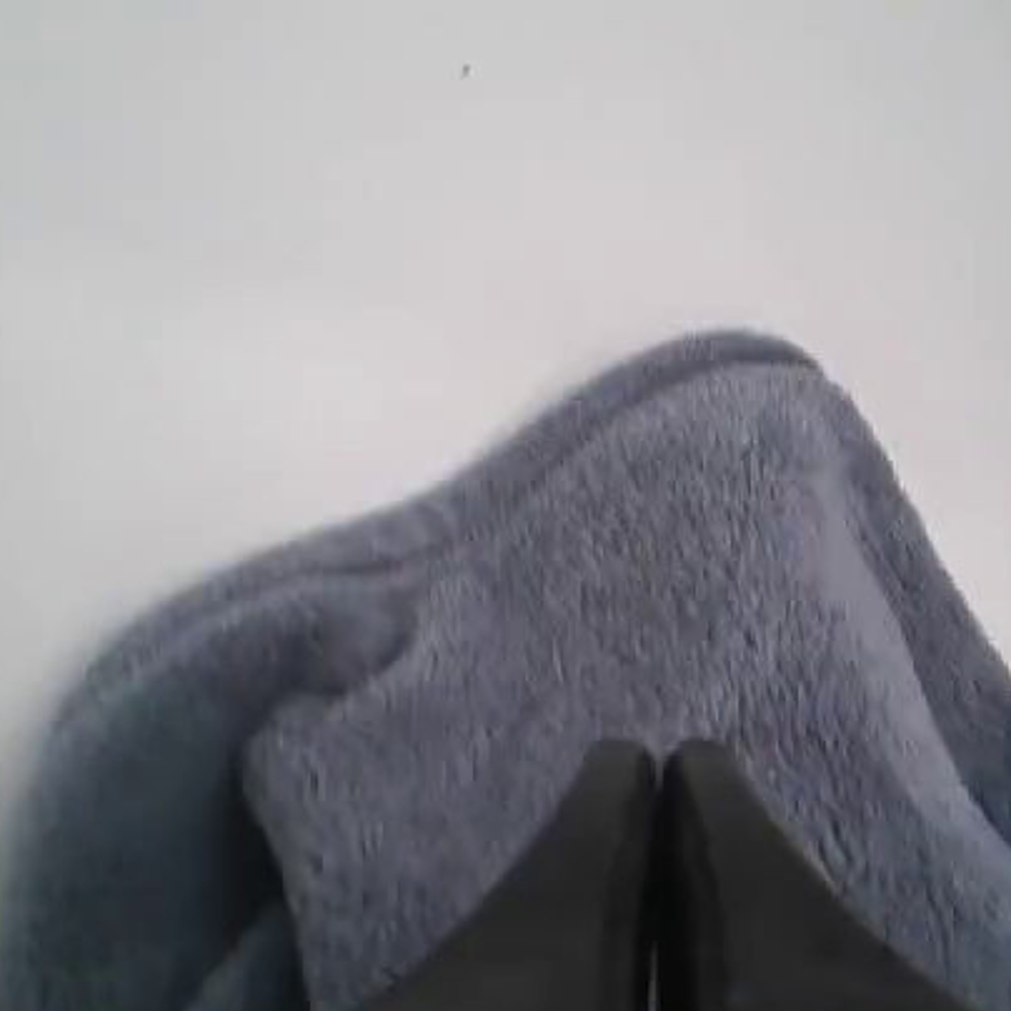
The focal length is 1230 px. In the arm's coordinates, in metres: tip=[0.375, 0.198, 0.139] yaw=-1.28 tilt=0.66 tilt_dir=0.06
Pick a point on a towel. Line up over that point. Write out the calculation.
Towel: at (296, 774)
Going straight down, the gripper lands at: (505, 900)
Gap right in the picture: about -0.042 m
Gap up in the picture: about 0.021 m
Picture right, in the arm's axes = (cos(yaw), sin(yaw)) = (cos(-1.28), sin(-1.28)) = (0.287, -0.958)
Picture up, in the arm's axes = (-sin(yaw), cos(yaw)) = (0.958, 0.287)
Move = gap right * picture right + gap up * picture up = -0.042 * (0.287, -0.958) + 0.021 * (0.958, 0.287) = (0.008, 0.046) m
New position = tip + move = (0.375, 0.198) + (0.008, 0.046) = (0.383, 0.244) m
Distance to move = sqrt(0.008^2 + 0.046^2) = 0.047 m
Lined up before moving (within 0.02 m)? 0.047 >= 0.02, so no
